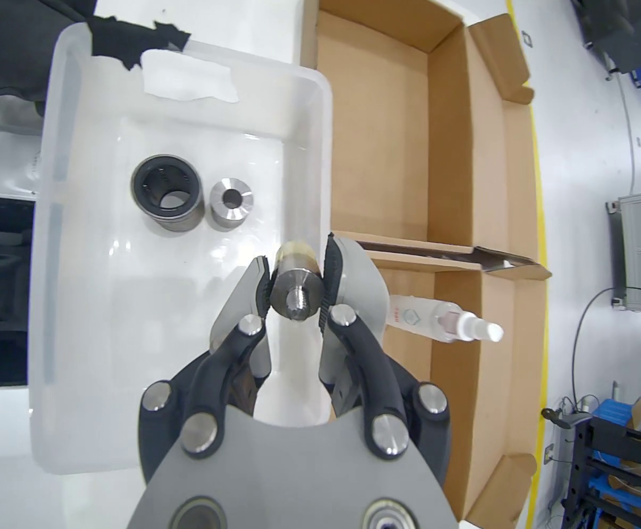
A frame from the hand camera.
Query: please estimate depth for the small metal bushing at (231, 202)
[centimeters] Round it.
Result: 24 cm
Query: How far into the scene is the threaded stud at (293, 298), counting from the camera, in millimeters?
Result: 109 mm
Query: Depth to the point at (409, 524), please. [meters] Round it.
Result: 0.05 m
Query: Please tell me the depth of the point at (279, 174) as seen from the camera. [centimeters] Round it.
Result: 29 cm
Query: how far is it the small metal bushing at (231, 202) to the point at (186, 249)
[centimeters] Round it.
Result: 7 cm
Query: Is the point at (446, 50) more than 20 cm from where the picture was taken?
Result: yes
